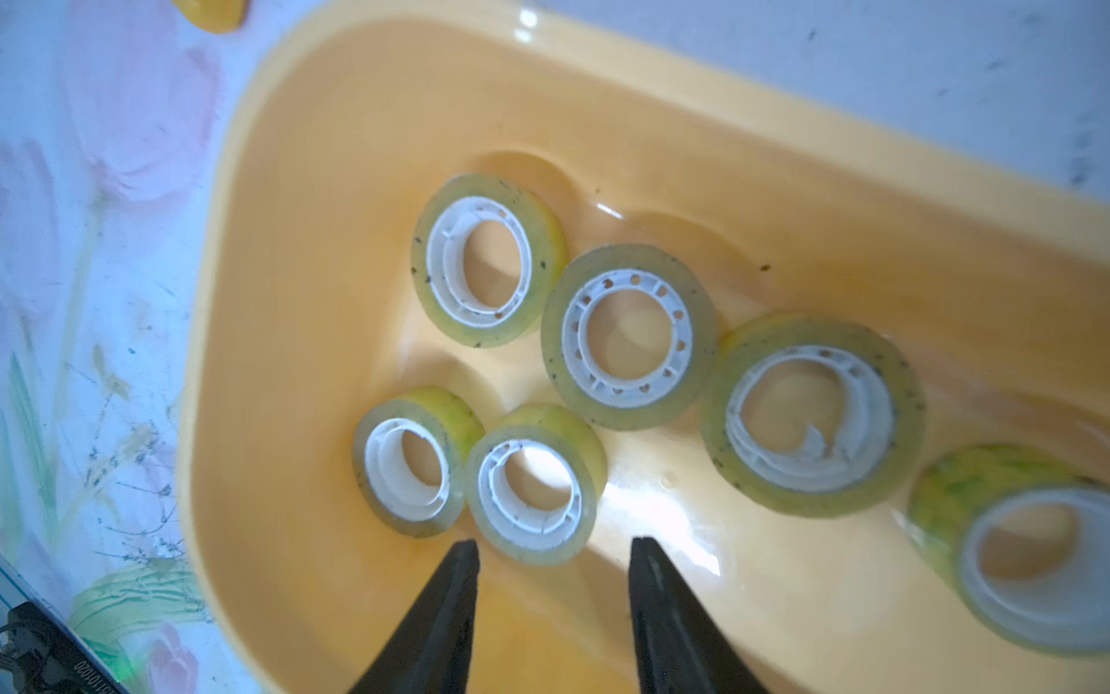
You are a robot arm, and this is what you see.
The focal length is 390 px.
is the tape roll seen at x=476, y=198 over 10 cm wide
1: No
2: Yes
1
